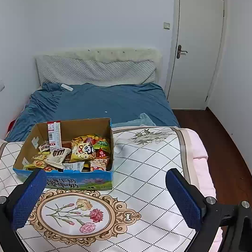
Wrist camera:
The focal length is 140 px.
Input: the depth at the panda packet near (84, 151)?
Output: Looks like 1.6 ft.
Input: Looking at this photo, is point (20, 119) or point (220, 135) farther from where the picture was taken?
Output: Point (220, 135) is farther.
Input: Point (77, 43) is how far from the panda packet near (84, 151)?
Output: 4.9 ft or so.
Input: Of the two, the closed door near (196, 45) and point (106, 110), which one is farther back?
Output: That's the closed door near (196, 45).
